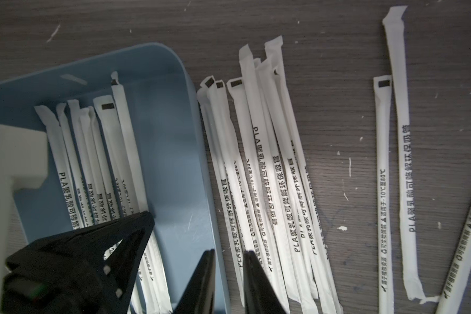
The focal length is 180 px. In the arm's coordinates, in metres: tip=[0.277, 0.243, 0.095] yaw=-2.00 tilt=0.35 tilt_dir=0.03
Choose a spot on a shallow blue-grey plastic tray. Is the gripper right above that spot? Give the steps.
Shallow blue-grey plastic tray: at (154, 79)
Where the gripper would land: (248, 200)
Offset right in the image ≈ -0.091 m
Offset up in the image ≈ 0.107 m
Image right, in the arm's axes = (cos(yaw), sin(yaw)) = (cos(-2.00), sin(-2.00)) = (-0.416, -0.909)
Image up, in the arm's axes = (-sin(yaw), cos(yaw)) = (0.909, -0.416)
Move = offset right * image right + offset up * image up = -0.091 * (-0.416, -0.909) + 0.107 * (0.909, -0.416) = (0.135, 0.038) m
New position = tip + move = (0.277, 0.243) + (0.135, 0.038) = (0.412, 0.281) m
Distance to move = sqrt(0.135^2 + 0.038^2) = 0.140 m
Lined up (within 0.02 m)? 0.140 >= 0.02, so no
